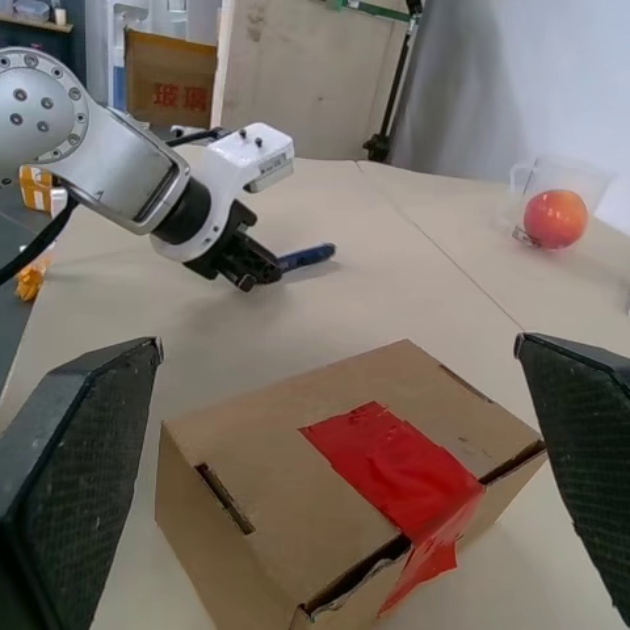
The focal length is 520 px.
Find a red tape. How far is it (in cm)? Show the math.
Location: (410, 478)
Edges: (367, 403), (440, 571)
Apparent span = sqrt((440 - 367)^2 + (571 - 403)^2) = 183 px
True span: about 7.4 cm
Depth = focal length * true span / apparent span = 520 * 7.4 / 183 = 21.0 cm
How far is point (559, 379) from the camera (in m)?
0.089
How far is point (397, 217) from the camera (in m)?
0.665
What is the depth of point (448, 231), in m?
0.656
